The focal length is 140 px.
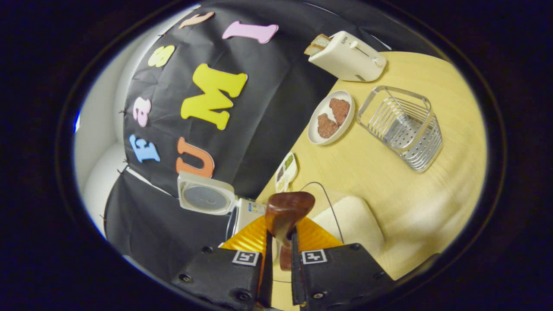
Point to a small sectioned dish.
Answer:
[285,172]

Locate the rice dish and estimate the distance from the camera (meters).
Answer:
[350, 220], 0.189 meters

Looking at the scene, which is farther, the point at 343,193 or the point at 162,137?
the point at 162,137

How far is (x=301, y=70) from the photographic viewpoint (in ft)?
1.738

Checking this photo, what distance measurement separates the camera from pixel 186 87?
537 millimetres

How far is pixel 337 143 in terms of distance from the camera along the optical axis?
0.351 meters

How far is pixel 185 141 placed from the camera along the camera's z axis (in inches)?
27.53

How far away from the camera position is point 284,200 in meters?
0.094

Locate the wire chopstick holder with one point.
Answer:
[402, 127]

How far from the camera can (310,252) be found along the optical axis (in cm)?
6.5

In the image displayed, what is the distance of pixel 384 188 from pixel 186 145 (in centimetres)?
93.0

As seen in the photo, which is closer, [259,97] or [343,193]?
[343,193]

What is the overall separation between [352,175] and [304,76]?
56.7 cm

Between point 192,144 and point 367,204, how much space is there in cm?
87.2

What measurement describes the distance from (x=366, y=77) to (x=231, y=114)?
2.042 feet

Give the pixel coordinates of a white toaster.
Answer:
(345, 56)

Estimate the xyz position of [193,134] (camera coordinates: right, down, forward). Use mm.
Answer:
(-498, -155, 686)

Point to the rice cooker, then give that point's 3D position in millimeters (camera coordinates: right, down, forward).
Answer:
(244,211), at (-109, 191, 402)

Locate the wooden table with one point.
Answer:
(432, 185)

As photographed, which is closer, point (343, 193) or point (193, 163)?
point (343, 193)

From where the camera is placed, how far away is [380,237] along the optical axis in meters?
0.123

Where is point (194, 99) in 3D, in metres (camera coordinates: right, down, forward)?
(-0.456, -0.366, 0.583)

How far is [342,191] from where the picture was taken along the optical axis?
0.270m
